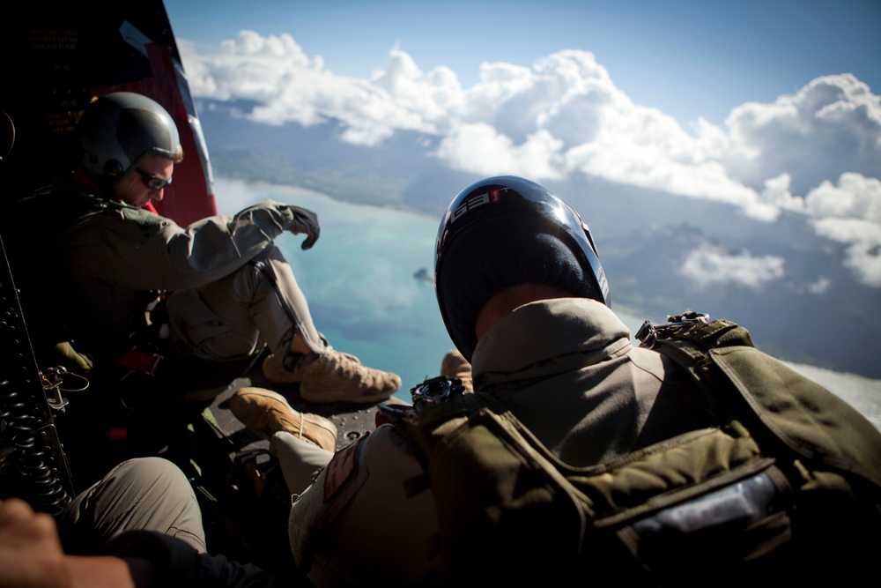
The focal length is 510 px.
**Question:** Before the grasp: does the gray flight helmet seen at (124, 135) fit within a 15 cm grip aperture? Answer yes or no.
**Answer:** no

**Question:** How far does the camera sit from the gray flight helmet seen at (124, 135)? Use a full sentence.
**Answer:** The range from the camera to the gray flight helmet seen at (124, 135) is 125.3 cm.

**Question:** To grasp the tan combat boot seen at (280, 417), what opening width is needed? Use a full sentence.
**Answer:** A gripper closing on the tan combat boot seen at (280, 417) needs an opening of about 10.0 cm.

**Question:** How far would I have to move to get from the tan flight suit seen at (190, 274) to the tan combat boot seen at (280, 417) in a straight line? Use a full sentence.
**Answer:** The Euclidean distance from the tan flight suit seen at (190, 274) to the tan combat boot seen at (280, 417) measures 39.9 cm.

